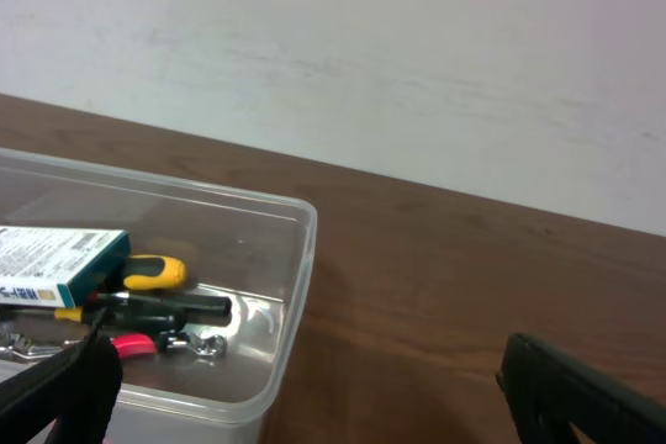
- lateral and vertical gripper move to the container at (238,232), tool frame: left: 6 cm, then down: 7 cm
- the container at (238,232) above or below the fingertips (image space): above
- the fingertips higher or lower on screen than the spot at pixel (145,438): higher
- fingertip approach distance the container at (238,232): 22 cm
